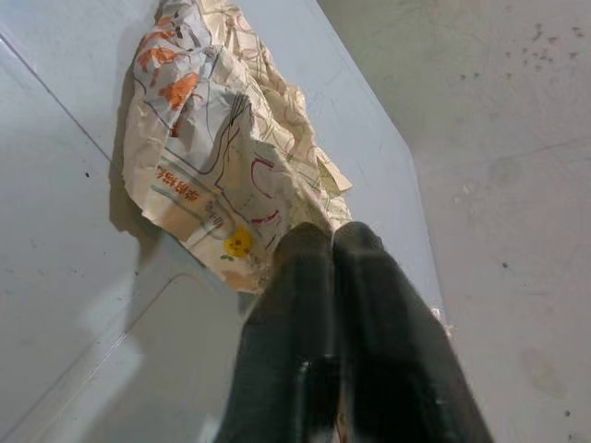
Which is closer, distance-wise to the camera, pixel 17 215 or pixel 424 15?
pixel 17 215

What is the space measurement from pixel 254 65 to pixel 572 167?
2.330 ft

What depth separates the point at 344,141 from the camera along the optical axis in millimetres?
342

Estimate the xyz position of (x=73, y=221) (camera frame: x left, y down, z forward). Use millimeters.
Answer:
(58, 1, 99)

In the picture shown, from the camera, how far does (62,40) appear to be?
0.109 meters

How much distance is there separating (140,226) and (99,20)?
0.226ft

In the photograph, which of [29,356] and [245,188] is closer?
[29,356]

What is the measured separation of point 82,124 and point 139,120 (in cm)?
2.4

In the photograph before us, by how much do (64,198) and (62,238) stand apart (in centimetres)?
1.1

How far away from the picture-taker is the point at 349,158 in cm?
34.3

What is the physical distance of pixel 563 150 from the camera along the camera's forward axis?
0.675m

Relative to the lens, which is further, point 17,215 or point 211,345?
point 211,345

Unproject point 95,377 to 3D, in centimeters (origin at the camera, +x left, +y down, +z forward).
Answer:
(5.0, 4.1, 9.4)

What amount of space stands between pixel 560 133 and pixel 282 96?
70.9cm

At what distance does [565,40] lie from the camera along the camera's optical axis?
68.5 cm

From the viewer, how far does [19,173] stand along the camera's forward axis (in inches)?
3.56

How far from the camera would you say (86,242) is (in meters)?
0.101

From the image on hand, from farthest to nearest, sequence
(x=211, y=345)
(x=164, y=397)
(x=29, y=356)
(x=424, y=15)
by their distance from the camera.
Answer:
(x=424, y=15)
(x=211, y=345)
(x=164, y=397)
(x=29, y=356)

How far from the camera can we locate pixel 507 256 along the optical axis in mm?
693

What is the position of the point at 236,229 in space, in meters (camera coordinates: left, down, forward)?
(0.021, 0.005, 0.143)

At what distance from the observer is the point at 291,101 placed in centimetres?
17.7

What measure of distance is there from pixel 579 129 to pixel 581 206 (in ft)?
0.452

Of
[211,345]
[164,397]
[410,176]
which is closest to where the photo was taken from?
[164,397]
